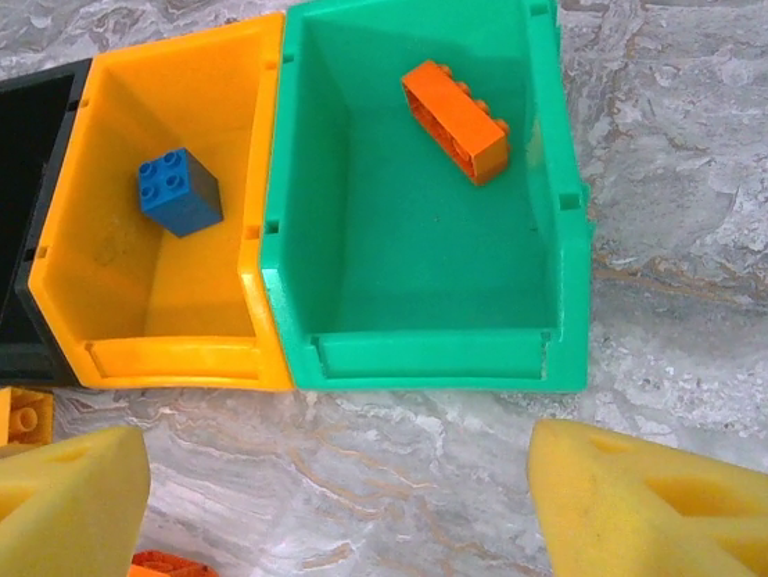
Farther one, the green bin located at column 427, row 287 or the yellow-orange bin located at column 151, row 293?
the yellow-orange bin
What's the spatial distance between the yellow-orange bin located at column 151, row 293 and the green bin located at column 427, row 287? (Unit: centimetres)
16.4 centimetres
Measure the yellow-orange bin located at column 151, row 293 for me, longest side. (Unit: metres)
0.182 metres
